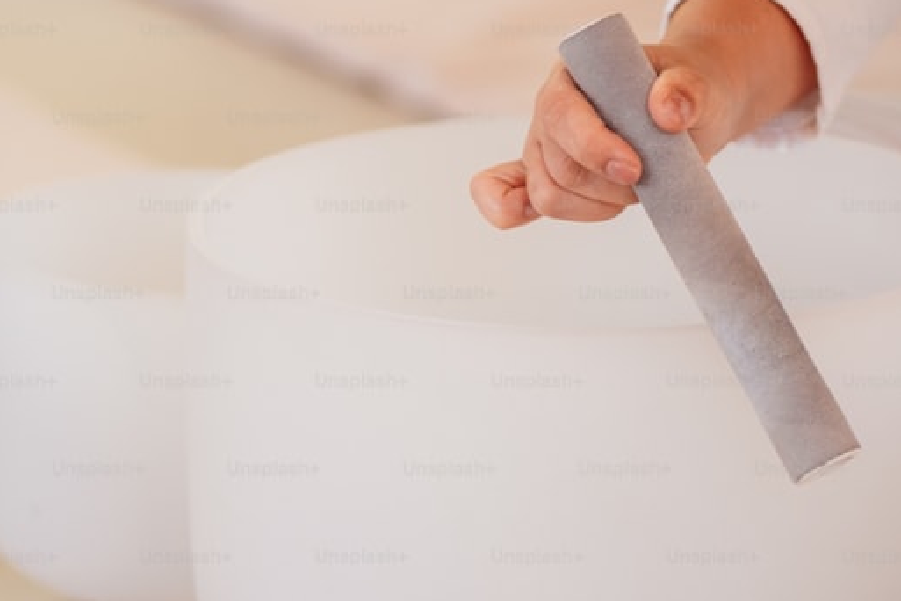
how big is the suede mallet at (712, 257) lengthwise
A rough figure will do.
Answer: A ruler laid along the suede mallet at (712, 257) would read about 0.2 m.
What distance is the white crystal singing bowl at (576, 492) from the camera at? A rough figure will do.
Answer: Seen from the camera, the white crystal singing bowl at (576, 492) lies at a depth of 1.4 m.
what's the real distance the white crystal singing bowl at (576, 492) to the suede mallet at (712, 257)
A rough figure will do.
Answer: Measured point to point, the white crystal singing bowl at (576, 492) and the suede mallet at (712, 257) are 0.1 m apart.
If I'm looking through this camera, how far away is the suede mallet at (712, 257)? A rough figure will do.
Answer: From the viewpoint of this photo, the suede mallet at (712, 257) is 1.4 m away.
Range to the bowl rim at (698, 325)? A rough figure will do.
Answer: Looking through the camera, the bowl rim at (698, 325) is about 1.4 m away.
